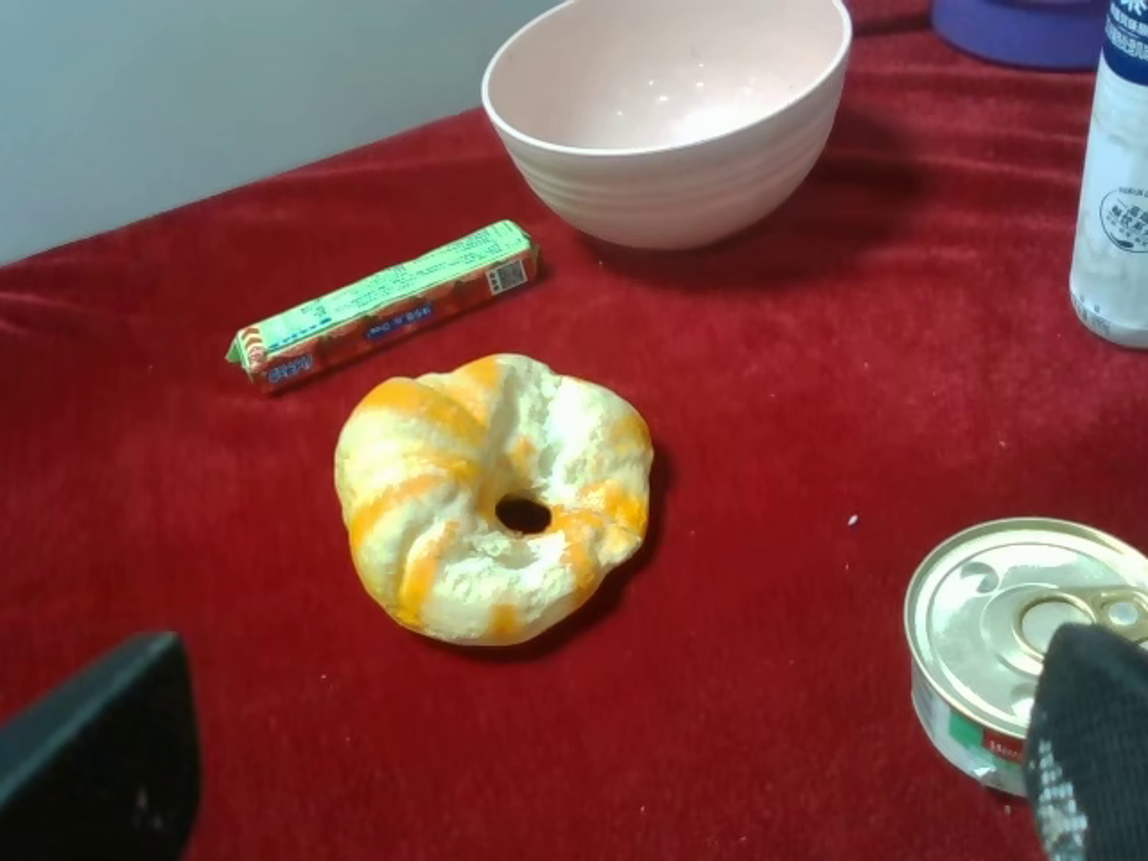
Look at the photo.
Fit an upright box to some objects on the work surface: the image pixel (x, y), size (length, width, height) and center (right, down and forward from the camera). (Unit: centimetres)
- yellow donut bread: [424, 465]; [10.1, 8.7, 5.1]; [-2.2, 2.1, 34.9] cm

